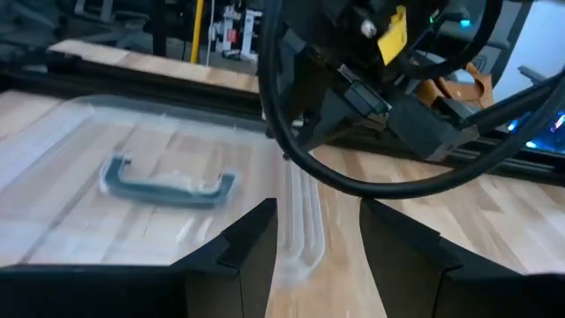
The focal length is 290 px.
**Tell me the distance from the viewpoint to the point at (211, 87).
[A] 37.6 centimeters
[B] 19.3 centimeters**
[A]

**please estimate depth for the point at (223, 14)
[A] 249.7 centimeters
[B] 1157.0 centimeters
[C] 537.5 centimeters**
[A]

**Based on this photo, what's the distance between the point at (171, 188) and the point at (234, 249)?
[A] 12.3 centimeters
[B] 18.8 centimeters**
[B]

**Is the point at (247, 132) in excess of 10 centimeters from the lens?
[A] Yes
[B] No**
[A]

